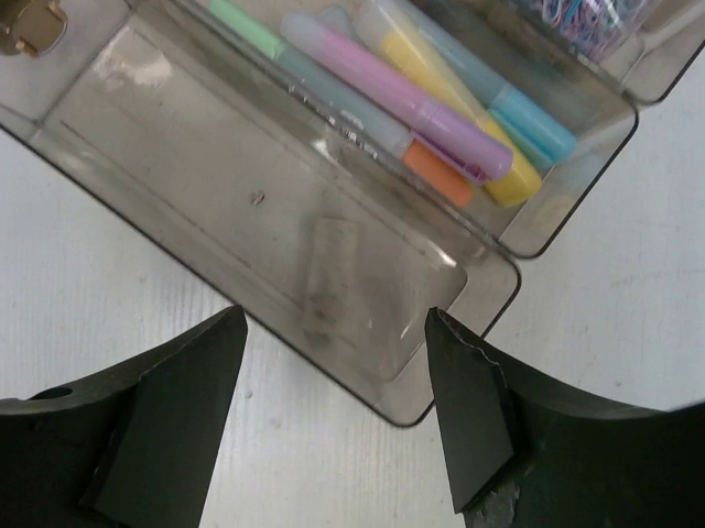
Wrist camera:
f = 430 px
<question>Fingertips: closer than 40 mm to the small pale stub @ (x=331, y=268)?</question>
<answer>no</answer>
